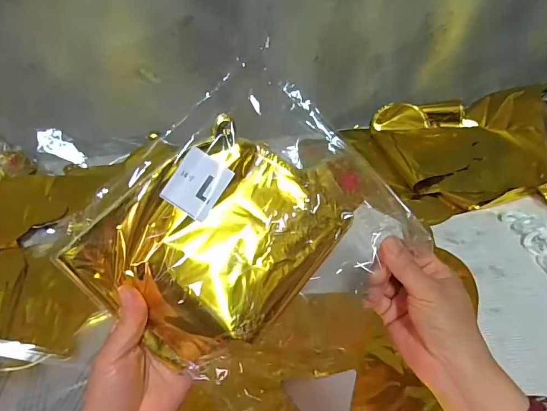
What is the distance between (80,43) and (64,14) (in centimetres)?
3.9

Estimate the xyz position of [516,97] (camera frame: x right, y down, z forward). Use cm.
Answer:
(37.6, -16.7, 61.5)

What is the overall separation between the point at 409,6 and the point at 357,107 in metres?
0.162

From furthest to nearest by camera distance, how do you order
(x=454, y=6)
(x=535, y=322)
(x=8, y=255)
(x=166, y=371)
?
(x=454, y=6) → (x=8, y=255) → (x=535, y=322) → (x=166, y=371)

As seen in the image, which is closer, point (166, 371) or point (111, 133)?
point (166, 371)

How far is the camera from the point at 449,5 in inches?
22.03

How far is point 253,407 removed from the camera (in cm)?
37.1

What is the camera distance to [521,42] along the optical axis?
613 millimetres

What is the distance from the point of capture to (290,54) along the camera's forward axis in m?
0.572

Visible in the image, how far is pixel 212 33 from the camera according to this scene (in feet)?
1.752

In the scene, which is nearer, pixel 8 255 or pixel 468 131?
pixel 8 255

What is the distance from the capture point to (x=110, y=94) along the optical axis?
0.581 m

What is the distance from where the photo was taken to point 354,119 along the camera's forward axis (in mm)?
676

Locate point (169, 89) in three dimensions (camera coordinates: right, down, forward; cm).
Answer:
(-15.8, -17.6, 59.0)

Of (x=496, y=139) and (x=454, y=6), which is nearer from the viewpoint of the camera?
(x=454, y=6)

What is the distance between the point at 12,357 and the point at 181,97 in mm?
399

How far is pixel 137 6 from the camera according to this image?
511mm

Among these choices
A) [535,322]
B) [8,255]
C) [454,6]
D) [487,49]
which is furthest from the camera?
[487,49]

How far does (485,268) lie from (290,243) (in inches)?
11.84

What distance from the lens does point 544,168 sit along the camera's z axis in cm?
56.8

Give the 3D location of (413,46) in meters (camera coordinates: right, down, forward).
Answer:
(0.210, -0.240, 0.596)

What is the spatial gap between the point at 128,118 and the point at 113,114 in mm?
23

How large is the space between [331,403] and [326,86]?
44.6cm
